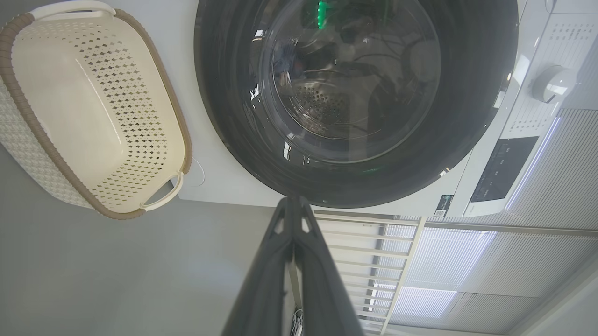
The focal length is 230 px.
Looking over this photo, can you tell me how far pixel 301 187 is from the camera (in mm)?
443
